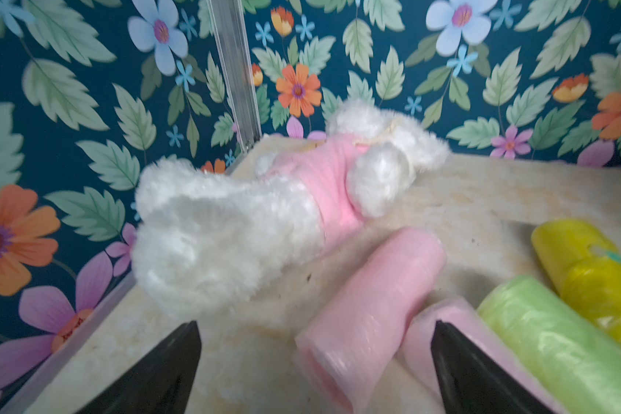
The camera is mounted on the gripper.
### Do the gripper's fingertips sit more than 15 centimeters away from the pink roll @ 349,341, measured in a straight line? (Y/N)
N

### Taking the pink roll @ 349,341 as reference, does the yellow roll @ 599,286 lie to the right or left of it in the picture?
right

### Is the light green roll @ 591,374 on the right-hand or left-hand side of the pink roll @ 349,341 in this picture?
right

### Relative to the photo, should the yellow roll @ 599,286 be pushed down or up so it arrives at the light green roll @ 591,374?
down

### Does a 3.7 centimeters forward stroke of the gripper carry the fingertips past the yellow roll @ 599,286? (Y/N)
N

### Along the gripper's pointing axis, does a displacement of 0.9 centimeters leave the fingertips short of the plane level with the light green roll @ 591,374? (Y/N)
Y

